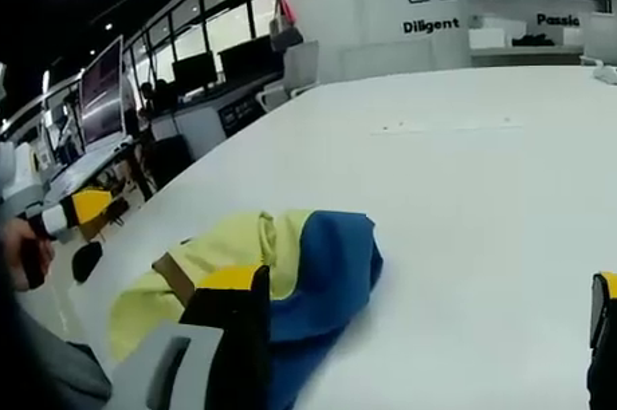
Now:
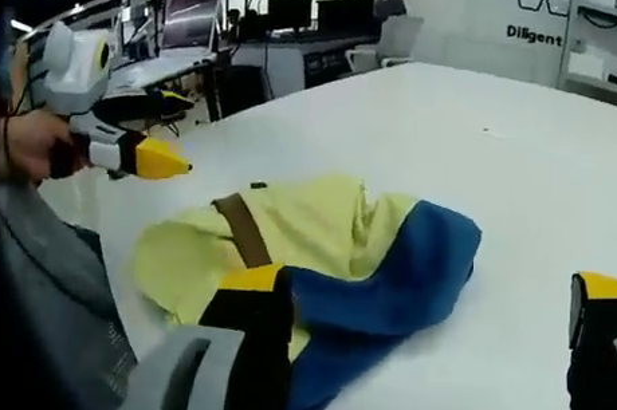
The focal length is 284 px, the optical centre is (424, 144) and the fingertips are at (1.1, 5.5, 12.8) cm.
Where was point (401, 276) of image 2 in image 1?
[310, 283]
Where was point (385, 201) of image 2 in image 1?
[284, 220]
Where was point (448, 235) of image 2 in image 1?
[341, 235]
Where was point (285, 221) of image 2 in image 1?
[208, 264]
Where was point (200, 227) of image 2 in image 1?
[146, 288]
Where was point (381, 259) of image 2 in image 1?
[296, 272]
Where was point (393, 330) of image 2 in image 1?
[319, 330]
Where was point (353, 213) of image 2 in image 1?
[259, 239]
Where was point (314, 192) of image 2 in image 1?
[223, 232]
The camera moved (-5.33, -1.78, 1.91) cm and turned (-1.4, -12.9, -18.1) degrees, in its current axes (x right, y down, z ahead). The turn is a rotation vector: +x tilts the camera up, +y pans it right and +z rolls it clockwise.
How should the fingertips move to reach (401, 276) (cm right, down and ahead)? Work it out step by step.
In image 1: (310, 283)
Lens distortion: too large to triangulate
Depth ≈ 19.2 cm
Right of the camera ≈ -1.7 cm
Down from the camera ≈ 9.8 cm
Offset = (right, down, depth) - fingertips = (-1.7, 9.8, 19.2) - (1.1, 5.5, 12.8) = (-2.8, 4.3, 6.4) cm
Between the fingers? no
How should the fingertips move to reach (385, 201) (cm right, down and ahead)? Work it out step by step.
In image 1: (284, 220)
Lens distortion: too large to triangulate
Depth ≈ 22.3 cm
Right of the camera = (x - centre x) × depth / focal length = (385 - 424) × 22.3 / 284 = -3.1 cm
Down from the camera = (y - centre y) × depth / focal length = (201 - 144) × 22.3 / 284 = 4.5 cm
Offset = (right, down, depth) - fingertips = (-3.1, 4.5, 22.3) - (1.1, 5.5, 12.8) = (-4.2, -1.0, 9.5) cm
Between the fingers? no
